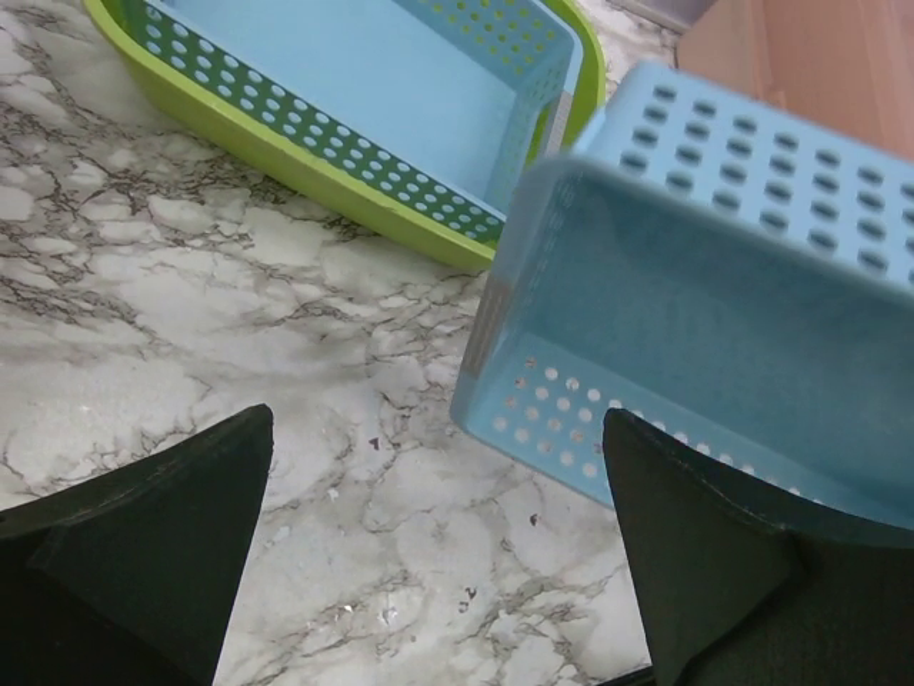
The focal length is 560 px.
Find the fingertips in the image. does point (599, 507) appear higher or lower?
Lower.

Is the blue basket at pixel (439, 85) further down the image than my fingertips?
No.

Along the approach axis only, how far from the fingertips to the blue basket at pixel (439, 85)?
417 mm.

